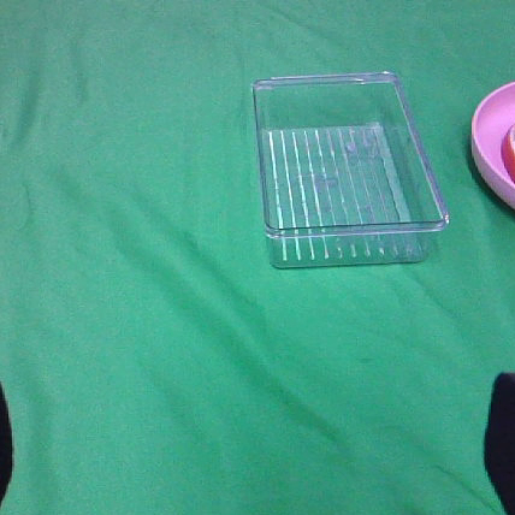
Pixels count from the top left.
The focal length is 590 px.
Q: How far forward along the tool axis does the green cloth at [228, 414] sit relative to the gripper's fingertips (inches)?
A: 8.8 in.
